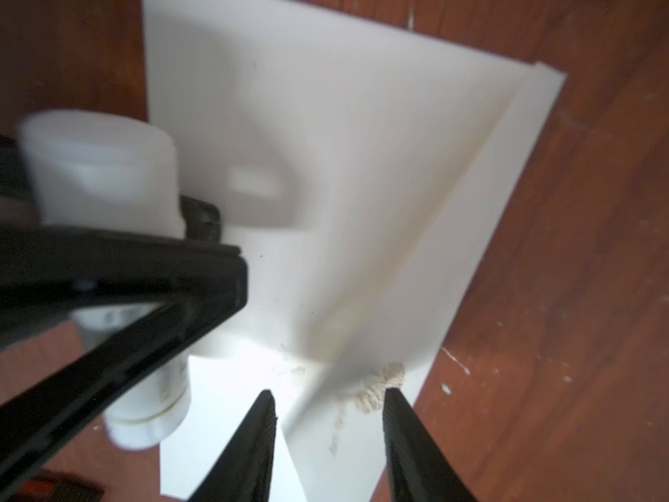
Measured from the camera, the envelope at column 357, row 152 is 8 cm away.
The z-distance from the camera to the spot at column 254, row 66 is 7 cm.
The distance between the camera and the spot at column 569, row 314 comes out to 10 cm.
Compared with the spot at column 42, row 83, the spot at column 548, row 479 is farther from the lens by 6 cm.
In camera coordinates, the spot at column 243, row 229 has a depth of 9 cm.
